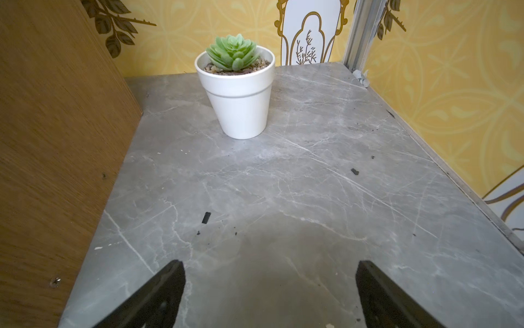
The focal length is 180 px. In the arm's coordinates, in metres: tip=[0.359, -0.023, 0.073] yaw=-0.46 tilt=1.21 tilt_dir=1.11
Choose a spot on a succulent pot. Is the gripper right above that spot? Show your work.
Succulent pot: pixel (240, 107)
Where the gripper would land: (268, 297)
Offset right in the image ≈ -0.035 m
Offset up in the image ≈ 0.167 m
Image right, in the arm's axes = (cos(yaw), sin(yaw)) = (cos(-0.46), sin(-0.46)) = (0.896, -0.444)
Image up, in the arm's axes = (-sin(yaw), cos(yaw)) = (0.444, 0.896)
Move = offset right × image right + offset up × image up = -0.035 × (0.896, -0.444) + 0.167 × (0.444, 0.896) = (0.043, 0.165) m
Target = tip + move = (0.359, -0.023) + (0.043, 0.165) = (0.402, 0.142) m
Distance to move = √(0.043² + 0.165²) = 0.171 m
Lined up (within 0.02 m)? 0.171 ≥ 0.02, so no
